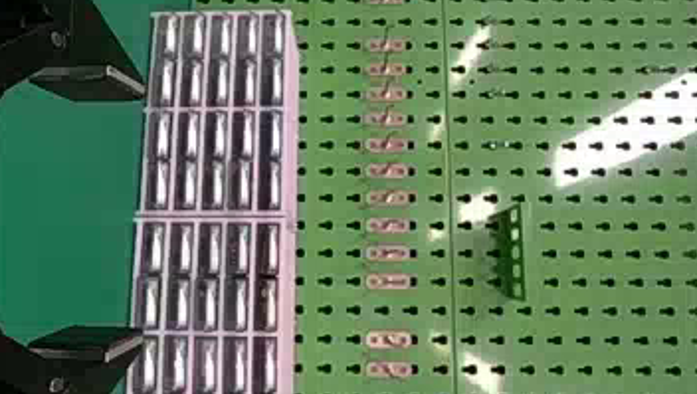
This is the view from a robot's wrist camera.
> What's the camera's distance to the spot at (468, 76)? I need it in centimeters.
82.4
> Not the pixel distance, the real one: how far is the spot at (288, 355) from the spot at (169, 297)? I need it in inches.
8.0
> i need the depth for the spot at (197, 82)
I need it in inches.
25.7
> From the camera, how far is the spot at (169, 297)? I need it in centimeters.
59.1
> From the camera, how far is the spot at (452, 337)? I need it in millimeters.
734
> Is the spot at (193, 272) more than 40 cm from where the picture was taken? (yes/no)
Yes
